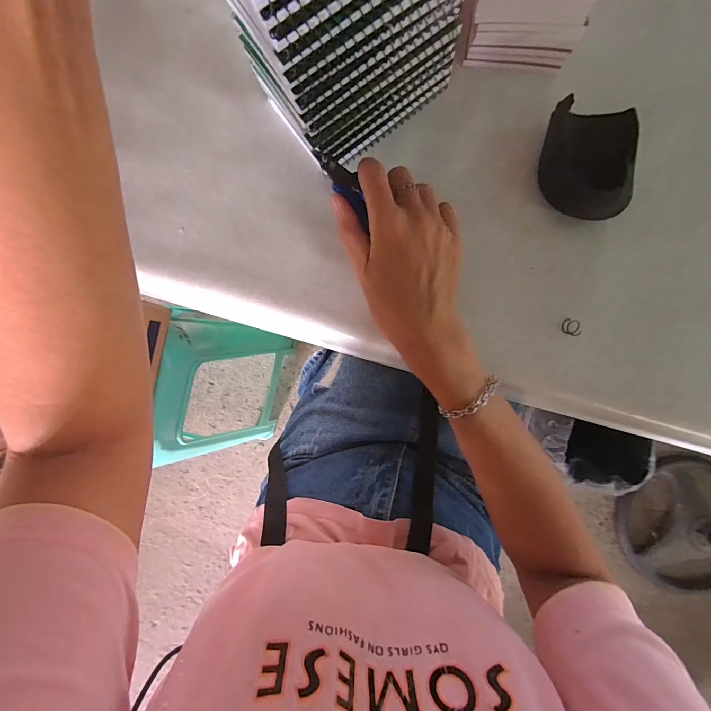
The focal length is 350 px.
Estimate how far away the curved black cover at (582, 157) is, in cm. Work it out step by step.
Opposite edges: (572, 93), (572, 218)
Physical size ~ 9.8 cm
Apparent size = 218 - 93 = 125 px
Depth = focal length * physical size / apparent size = 350 * 9.8 / 125 = 27.4 cm
